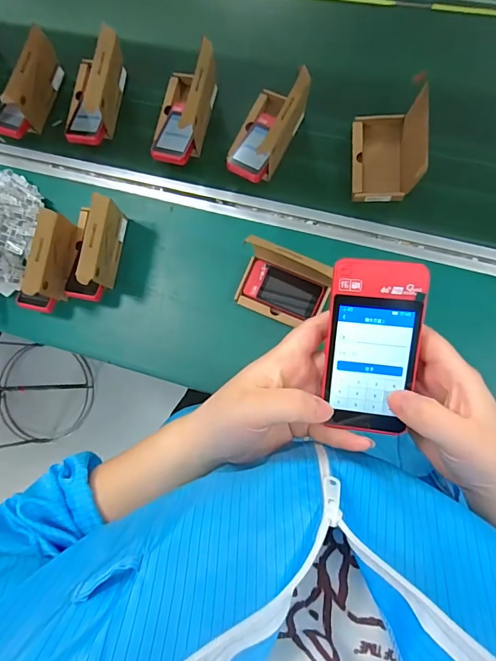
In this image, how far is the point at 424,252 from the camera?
694mm

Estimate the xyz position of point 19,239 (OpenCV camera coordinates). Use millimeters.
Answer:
(-386, -155, 715)

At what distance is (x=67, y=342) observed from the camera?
76.7cm

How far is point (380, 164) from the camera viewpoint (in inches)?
27.97

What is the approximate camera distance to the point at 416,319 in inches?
11.04

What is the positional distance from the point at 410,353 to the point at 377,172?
1.699 ft

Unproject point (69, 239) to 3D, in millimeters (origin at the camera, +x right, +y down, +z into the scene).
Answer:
(-300, -154, 709)

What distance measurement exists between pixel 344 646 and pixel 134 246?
66.5 centimetres

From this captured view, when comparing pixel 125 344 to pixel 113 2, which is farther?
pixel 113 2

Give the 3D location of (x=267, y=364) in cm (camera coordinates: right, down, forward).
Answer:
(1.4, 2.4, 30.2)

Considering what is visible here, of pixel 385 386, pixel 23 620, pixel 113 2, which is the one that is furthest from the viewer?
pixel 113 2

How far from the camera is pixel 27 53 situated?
690mm

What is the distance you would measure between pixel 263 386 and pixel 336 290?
3.25 inches

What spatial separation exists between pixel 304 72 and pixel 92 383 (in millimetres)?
1231

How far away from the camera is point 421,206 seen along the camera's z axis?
683 mm

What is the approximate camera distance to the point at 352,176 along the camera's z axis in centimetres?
70.3

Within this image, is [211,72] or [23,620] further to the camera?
[211,72]

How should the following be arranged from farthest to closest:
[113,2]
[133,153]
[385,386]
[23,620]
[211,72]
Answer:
[113,2] > [133,153] > [211,72] > [385,386] > [23,620]

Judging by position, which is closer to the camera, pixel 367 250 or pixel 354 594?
pixel 354 594

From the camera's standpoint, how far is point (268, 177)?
2.334ft

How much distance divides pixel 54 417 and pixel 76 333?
93.7 cm

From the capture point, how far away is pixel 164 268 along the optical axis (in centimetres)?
74.3

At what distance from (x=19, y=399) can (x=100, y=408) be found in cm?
31.0
